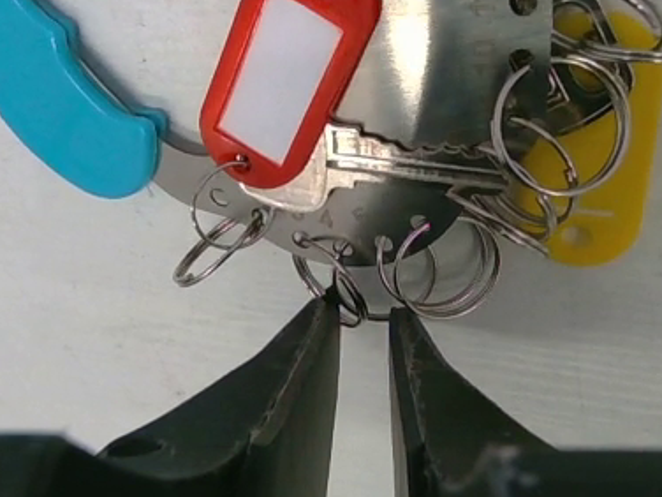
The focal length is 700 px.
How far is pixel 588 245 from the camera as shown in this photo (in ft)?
0.432

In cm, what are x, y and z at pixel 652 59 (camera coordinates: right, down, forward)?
(5.2, -3.1, 10.8)

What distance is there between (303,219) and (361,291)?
0.078 feet

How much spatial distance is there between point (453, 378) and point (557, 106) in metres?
0.050

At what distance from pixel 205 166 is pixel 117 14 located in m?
0.034

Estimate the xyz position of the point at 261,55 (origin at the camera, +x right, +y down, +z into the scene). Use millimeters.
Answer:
(-12, -34, 124)

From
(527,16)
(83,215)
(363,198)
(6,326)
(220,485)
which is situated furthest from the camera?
(6,326)

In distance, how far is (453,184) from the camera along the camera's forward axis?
0.127m

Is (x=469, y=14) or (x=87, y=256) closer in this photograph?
(x=469, y=14)

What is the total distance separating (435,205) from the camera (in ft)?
0.428

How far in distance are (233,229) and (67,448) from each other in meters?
0.121

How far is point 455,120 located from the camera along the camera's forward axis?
0.396 ft

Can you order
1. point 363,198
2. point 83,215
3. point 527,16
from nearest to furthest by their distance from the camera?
point 527,16, point 363,198, point 83,215

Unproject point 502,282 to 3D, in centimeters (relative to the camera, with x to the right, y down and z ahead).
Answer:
(3.7, 0.7, 14.5)

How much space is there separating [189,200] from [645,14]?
0.324 feet

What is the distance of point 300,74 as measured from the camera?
0.123m

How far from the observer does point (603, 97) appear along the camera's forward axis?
0.112 metres

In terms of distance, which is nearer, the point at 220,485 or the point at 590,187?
the point at 220,485

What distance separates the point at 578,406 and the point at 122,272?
11.5cm

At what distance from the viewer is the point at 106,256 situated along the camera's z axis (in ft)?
0.574

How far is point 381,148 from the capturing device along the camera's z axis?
127 mm

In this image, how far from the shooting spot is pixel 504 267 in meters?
0.143

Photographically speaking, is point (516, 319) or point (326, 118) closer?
point (326, 118)
